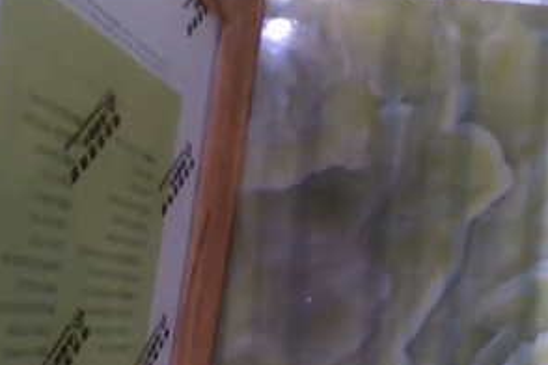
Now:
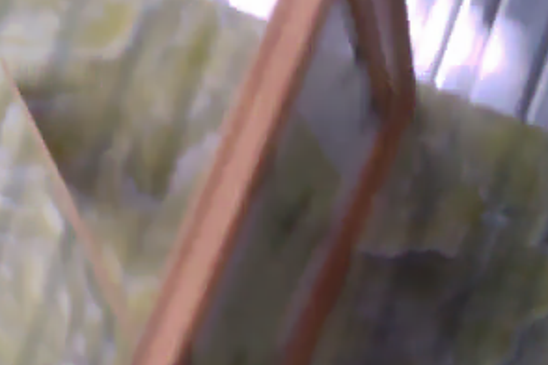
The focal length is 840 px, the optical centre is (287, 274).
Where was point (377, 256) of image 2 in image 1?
[270, 190]
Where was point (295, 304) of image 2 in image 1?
[166, 260]
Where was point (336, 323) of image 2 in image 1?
[244, 278]
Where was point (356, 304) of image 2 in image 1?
[262, 251]
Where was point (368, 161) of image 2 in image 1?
[221, 78]
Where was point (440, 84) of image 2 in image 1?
out of view
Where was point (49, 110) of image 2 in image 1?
out of view
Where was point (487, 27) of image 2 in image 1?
out of view
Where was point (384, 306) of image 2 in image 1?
[295, 244]
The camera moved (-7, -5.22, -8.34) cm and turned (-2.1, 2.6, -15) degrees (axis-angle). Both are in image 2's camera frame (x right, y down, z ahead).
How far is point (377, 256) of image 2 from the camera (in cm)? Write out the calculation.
Same point in image 1: (270, 190)
Lens distortion: small
With the camera's turn undone = (270, 190) rotated by (2.1, -2.6, 15) degrees = (259, 152)
Parallax in x = 259 - 377 = -118 px
Pixels from centre = 259 - 287 = -28 px
Depth = (focal length * move right - pixels from centre * move ahead) / parallax = (840 * (-7) - (-28) * (-8.34)) / (-118) = (-5880 - 233.52) / (-118) = -6113.52 / (-118) = 51.8 cm
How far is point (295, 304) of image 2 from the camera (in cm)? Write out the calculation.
Same point in image 1: (166, 260)
Lens distortion: small
With the camera's turn undone = (166, 260) rotated by (2.1, -2.6, 15) degrees = (139, 193)
Parallax in x = 139 - 295 = -156 px
Pixels from centre = 139 - 287 = -148 px
Depth = (focal length * move right - pixels from centre * move ahead) / parallax = (840 * (-7) - (-148) * (-8.34)) / (-156) = (-5880 - 1234.32) / (-156) = -7114.32 / (-156) = 45.6 cm
